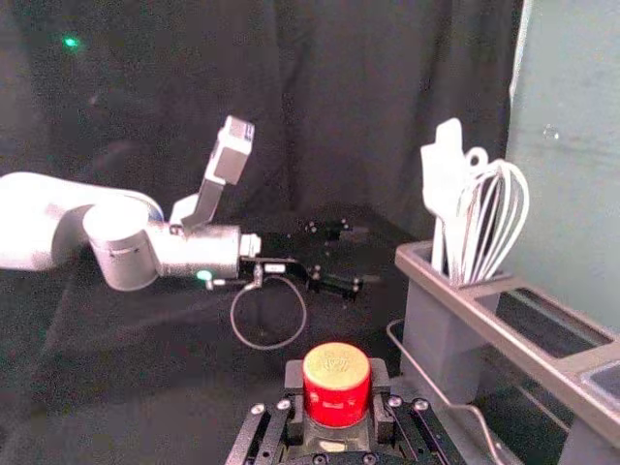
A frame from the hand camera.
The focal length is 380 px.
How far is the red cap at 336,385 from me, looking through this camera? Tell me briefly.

The depth of the red cap at 336,385 is 13.4 cm.

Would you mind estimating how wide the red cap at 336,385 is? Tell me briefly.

To fit around the red cap at 336,385, the fingers should spread 2.5 cm.

